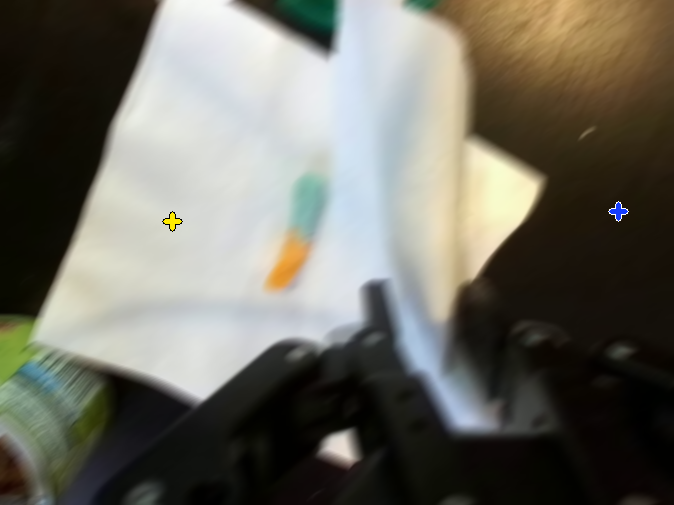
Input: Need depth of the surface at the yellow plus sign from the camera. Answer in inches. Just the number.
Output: 8.8
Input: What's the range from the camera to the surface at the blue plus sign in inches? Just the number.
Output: 9.0
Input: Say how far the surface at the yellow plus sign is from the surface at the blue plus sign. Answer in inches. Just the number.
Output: 7.7
